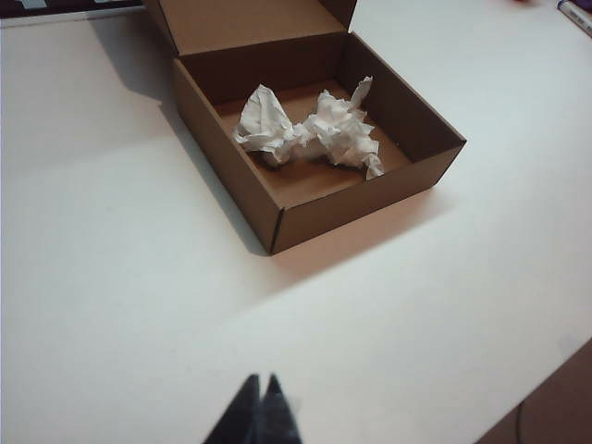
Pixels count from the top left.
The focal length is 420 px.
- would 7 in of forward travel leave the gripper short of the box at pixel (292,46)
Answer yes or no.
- yes
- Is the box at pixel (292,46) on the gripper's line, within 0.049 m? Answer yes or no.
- yes
